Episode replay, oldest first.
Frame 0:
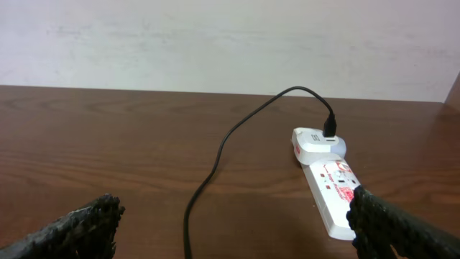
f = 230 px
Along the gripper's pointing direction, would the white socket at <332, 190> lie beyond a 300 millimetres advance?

Nope.

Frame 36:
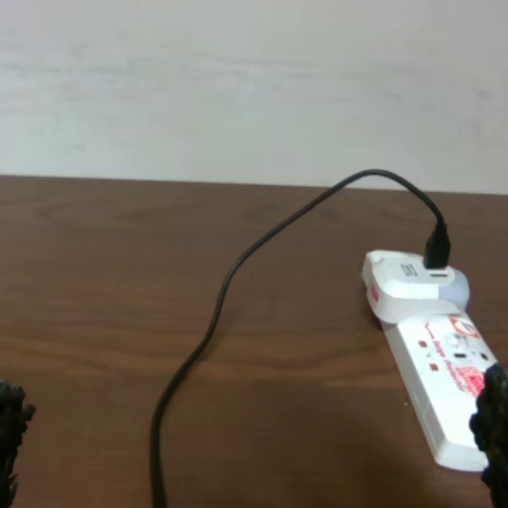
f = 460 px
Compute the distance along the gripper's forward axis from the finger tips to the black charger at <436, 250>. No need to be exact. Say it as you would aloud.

Two hundred thirty-five millimetres.

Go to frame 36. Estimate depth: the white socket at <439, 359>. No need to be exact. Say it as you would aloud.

Three hundred eight millimetres.

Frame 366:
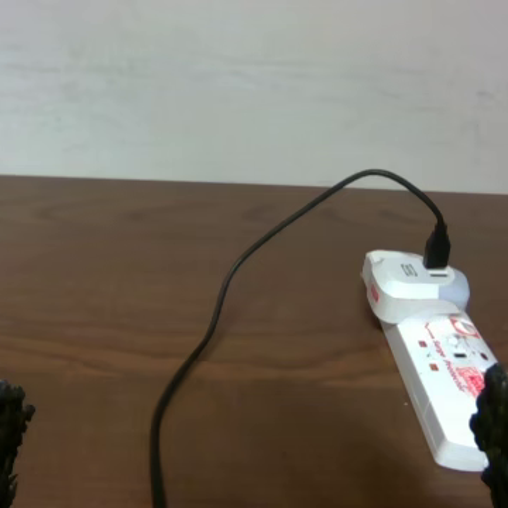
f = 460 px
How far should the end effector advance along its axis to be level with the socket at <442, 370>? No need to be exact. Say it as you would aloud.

One hundred sixty-nine millimetres.

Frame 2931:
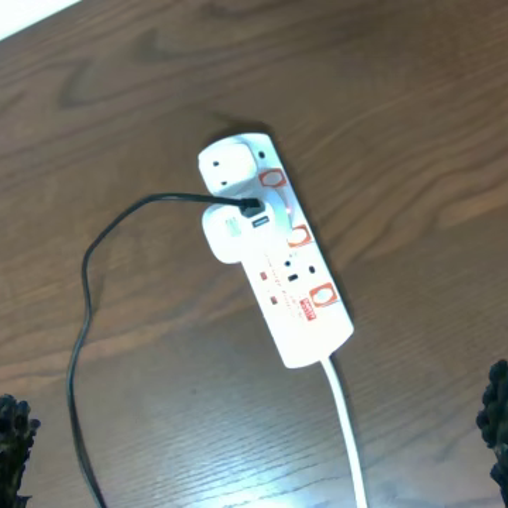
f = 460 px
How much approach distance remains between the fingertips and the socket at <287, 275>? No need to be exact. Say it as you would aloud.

Two hundred seventy-three millimetres.

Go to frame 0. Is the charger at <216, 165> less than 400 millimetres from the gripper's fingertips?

Yep.

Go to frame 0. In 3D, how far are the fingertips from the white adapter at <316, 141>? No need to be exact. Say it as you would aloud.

Two hundred seventy-two millimetres.

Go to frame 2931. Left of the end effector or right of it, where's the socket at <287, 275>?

Right.

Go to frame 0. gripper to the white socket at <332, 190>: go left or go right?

Right.

